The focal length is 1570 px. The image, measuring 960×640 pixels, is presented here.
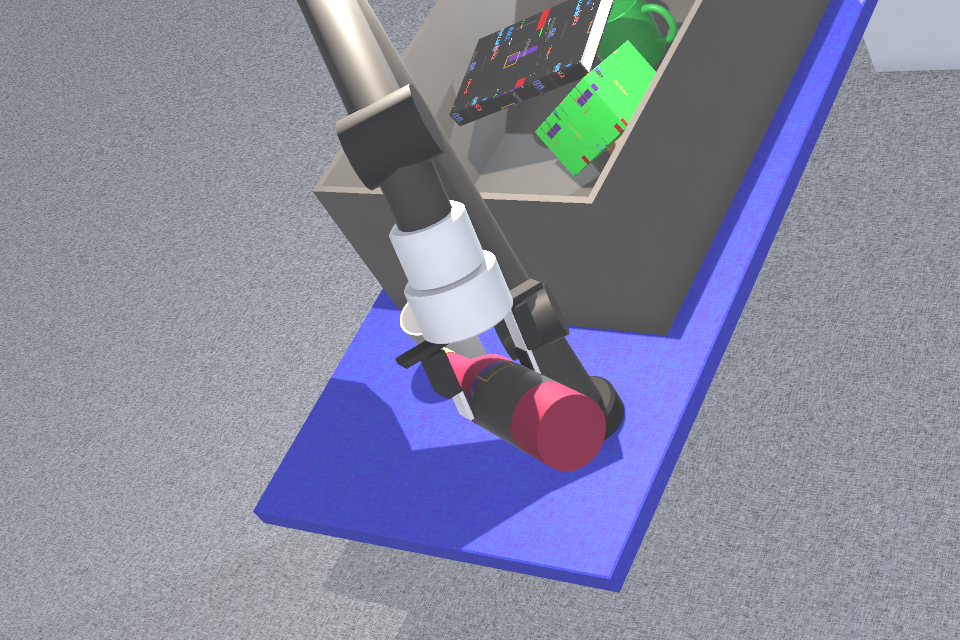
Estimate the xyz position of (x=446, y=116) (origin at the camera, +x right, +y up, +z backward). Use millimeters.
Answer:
(-44, 265, -2054)

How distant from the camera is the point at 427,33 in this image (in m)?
2.010

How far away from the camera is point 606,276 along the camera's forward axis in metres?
1.737

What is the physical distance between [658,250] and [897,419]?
3.724ft

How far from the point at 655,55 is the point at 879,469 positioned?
0.946m

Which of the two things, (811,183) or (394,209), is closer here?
(394,209)

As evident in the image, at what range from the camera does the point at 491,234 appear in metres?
1.558

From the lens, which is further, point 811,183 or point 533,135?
point 811,183

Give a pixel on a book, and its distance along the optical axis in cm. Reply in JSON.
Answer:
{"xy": [531, 58], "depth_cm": 192.3}

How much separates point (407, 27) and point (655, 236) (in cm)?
266.0

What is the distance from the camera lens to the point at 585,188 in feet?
6.581

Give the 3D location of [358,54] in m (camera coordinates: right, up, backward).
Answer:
(-0.094, 0.206, -1.223)

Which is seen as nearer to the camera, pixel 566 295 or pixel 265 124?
pixel 566 295

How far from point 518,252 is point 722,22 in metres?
0.360

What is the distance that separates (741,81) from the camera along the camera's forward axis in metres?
1.869

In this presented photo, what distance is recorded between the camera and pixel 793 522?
2682mm

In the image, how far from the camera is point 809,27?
1.998m

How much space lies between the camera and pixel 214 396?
11.833 feet

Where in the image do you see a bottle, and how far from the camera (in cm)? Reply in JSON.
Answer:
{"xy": [531, 410], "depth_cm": 118.5}
